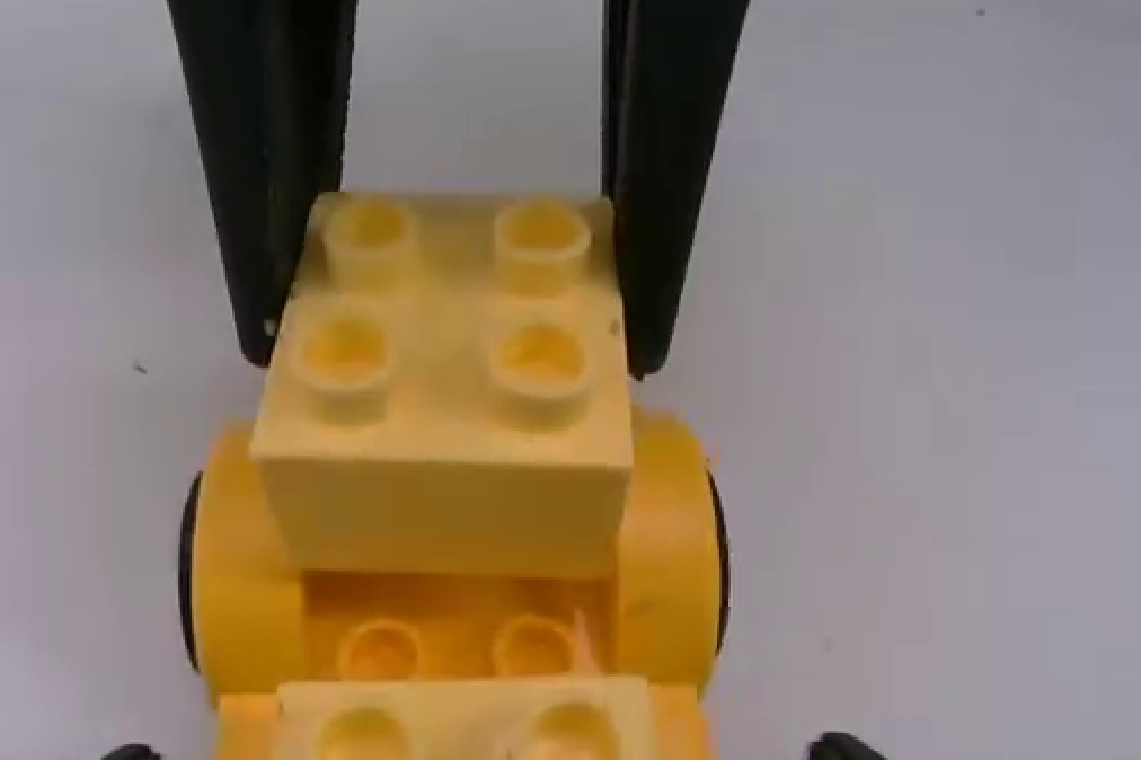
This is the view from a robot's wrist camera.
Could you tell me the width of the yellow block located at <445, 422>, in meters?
0.032 meters.
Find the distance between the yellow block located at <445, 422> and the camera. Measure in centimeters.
7.5 centimeters.
